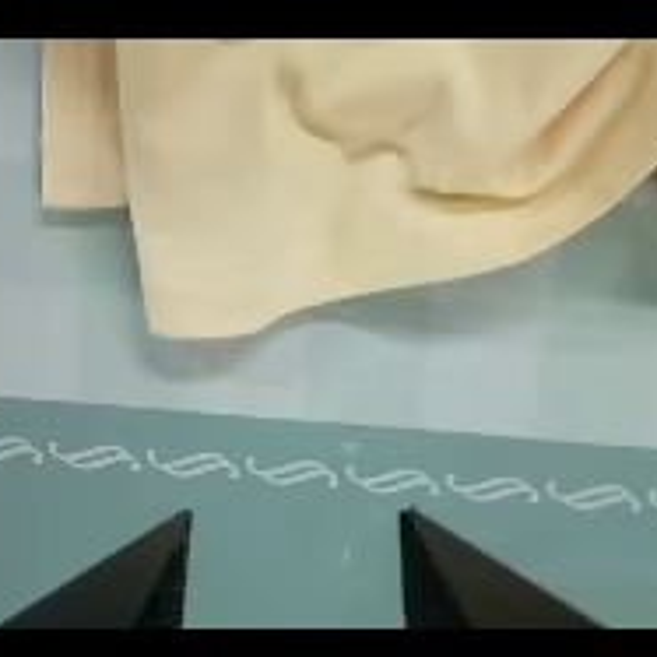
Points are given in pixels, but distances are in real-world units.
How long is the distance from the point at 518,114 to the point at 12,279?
0.585 feet

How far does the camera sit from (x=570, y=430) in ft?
0.958

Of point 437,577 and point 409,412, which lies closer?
point 437,577

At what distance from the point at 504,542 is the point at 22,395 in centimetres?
18.3

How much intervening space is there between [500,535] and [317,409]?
82mm

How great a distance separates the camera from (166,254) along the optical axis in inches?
10.76

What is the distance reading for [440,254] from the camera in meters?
0.277

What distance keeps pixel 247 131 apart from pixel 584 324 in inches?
5.28

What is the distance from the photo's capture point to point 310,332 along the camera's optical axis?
285 millimetres

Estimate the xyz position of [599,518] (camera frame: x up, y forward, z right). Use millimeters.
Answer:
(-69, 295, 98)

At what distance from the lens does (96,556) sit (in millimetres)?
292

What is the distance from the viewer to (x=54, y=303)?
28.2cm

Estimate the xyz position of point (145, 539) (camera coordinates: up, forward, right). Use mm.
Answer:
(-45, 168, -39)

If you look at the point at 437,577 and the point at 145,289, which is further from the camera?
the point at 145,289

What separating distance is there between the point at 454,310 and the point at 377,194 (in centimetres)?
4.9

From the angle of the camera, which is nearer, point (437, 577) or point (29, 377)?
point (437, 577)

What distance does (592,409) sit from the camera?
0.956 feet

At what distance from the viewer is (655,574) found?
297 mm

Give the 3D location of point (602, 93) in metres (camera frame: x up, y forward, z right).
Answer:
(0.072, 0.258, 0.084)

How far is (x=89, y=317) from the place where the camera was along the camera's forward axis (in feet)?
0.927

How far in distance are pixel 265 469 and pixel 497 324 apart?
9.8 cm
